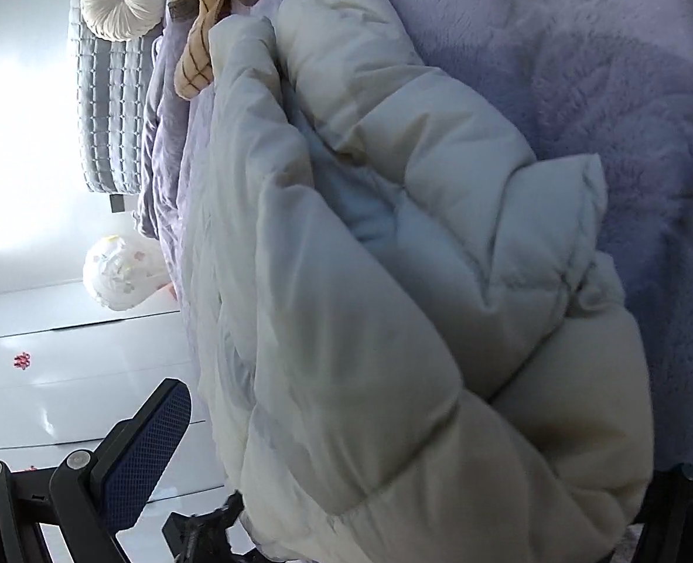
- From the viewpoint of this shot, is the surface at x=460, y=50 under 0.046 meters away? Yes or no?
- No
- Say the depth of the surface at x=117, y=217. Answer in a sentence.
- The camera is separated from the surface at x=117, y=217 by 2.02 meters.
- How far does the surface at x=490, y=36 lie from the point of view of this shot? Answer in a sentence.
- From the lens, the surface at x=490, y=36 is about 0.10 meters away.
